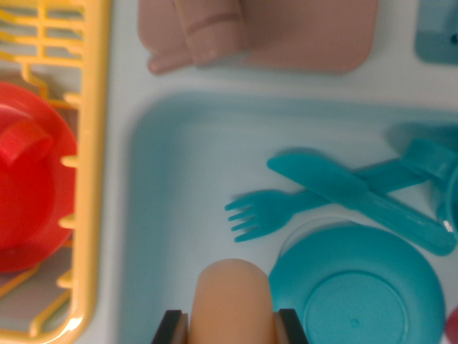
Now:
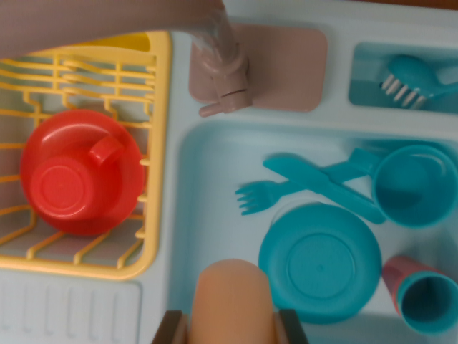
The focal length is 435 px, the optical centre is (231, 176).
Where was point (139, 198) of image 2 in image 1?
[64, 223]
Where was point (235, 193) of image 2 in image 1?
[226, 208]
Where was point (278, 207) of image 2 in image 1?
[289, 229]
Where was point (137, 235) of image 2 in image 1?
[60, 283]
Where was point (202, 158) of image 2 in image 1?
[175, 155]
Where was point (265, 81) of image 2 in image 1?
[272, 18]
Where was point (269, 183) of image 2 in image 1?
[276, 194]
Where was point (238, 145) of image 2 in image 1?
[230, 135]
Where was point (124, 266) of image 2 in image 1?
[41, 333]
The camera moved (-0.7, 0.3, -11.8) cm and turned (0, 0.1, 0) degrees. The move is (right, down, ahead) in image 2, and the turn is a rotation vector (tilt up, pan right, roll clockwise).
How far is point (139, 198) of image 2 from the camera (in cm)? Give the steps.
In image 1: (64, 223)
Lens distortion: small
With the camera's turn undone = (64, 223) rotated by (0, -0.1, 0) degrees = (63, 223)
Shift in x = 63 - 139 = -76 px
Pixels from centre = 63 - 231 = -168 px
Depth = (focal length * move right - pixels from centre * move ahead) / shift = (435 * (-0.7) - (-168) * (-11.8)) / (-76) = (-304.5 - 1982.4) / (-76) = -2286.9 / (-76) = 30.1 cm
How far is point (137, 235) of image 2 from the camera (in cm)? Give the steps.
In image 1: (60, 283)
Lens distortion: small
With the camera's turn undone = (60, 283) rotated by (0, -0.1, 0) degrees = (59, 283)
Shift in x = 59 - 137 = -78 px
Pixels from centre = 59 - 231 = -172 px
Depth = (focal length * move right - pixels from centre * move ahead) / shift = (435 * (-0.7) - (-172) * (-11.8)) / (-78) = (-304.5 - 2029.6) / (-78) = -2334.1 / (-78) = 29.9 cm
